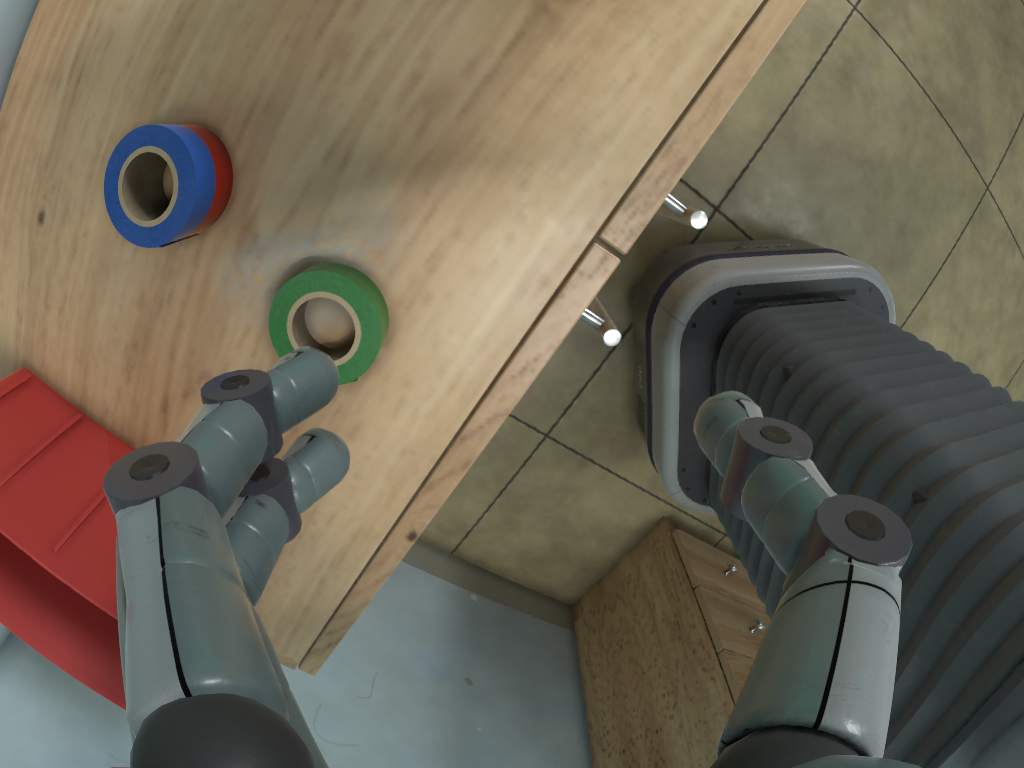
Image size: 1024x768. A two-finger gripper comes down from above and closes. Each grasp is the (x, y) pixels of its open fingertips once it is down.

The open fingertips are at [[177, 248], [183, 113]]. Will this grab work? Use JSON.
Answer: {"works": true}

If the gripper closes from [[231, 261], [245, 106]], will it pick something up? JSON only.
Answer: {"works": false, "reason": "slips"}

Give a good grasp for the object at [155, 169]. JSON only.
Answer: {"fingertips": [[176, 105], [185, 257]]}

